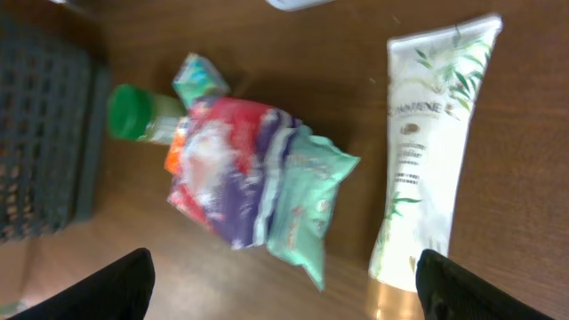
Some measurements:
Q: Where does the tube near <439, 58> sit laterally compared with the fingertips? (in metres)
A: Best guess: 0.110 metres right.
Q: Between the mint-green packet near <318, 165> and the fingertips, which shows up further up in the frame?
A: In the frame, the mint-green packet near <318, 165> appears further up.
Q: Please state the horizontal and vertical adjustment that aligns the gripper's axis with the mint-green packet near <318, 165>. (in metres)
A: Move the gripper 0.029 metres right and 0.030 metres down.
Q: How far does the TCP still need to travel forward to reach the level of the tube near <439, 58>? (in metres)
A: Something like 0.141 metres.
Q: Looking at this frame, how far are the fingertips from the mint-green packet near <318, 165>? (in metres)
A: It's 0.144 metres.
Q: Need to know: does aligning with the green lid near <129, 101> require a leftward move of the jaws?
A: Yes.
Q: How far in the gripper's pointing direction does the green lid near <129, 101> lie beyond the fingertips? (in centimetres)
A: 26.5 centimetres along the approach axis.
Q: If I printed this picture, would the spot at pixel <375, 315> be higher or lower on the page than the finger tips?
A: In the picture, the spot at pixel <375, 315> appears lower than the finger tips.
